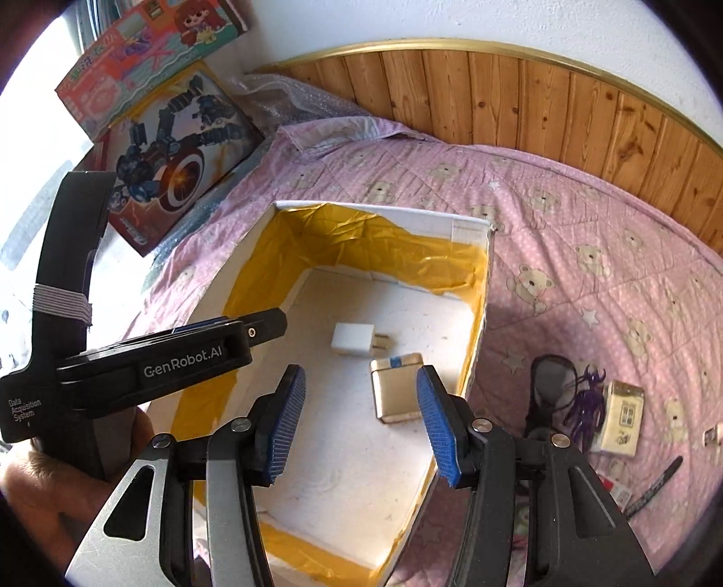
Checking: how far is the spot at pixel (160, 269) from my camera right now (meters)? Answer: roughly 0.459 meters
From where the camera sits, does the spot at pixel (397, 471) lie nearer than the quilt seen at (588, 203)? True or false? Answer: true
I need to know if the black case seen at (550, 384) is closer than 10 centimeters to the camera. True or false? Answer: false
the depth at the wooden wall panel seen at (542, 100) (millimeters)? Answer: roughly 302 millimeters
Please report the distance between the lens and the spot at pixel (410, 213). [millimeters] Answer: roughly 227 millimeters
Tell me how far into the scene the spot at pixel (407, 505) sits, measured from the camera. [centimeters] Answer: roughly 19.8 centimeters
